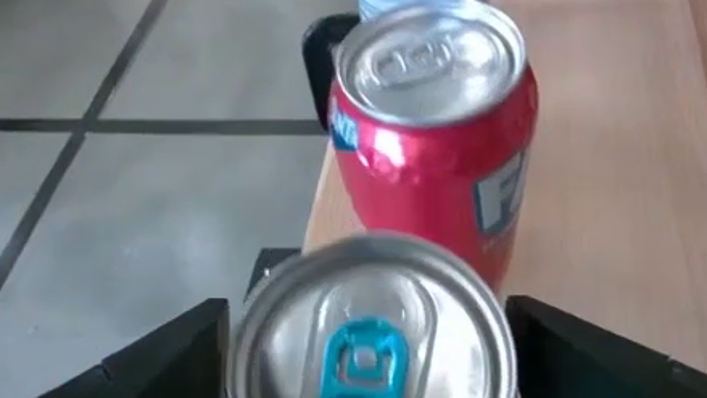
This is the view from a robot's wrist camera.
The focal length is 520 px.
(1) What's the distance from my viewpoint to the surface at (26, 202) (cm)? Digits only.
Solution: 176.1
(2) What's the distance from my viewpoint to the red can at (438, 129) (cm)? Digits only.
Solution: 14.5
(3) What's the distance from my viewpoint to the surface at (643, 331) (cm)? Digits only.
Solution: 21.9
